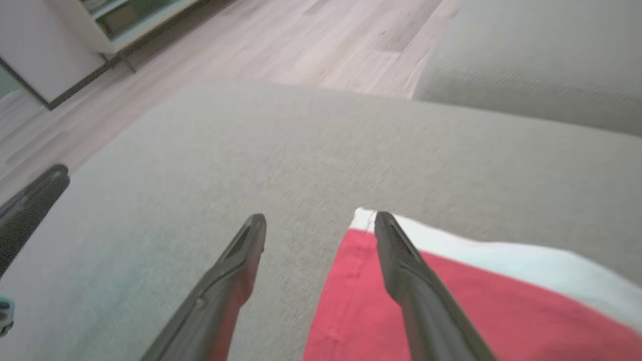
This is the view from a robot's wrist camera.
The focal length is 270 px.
Input: Identify the one closer to the camera: point (185,32) or point (272,118).
Output: Point (272,118)
Input: Could you work out the distance between point (185,32) and point (187,24)?
Output: 19 cm
Input: Depth to point (117,100), please.
Output: 160 cm
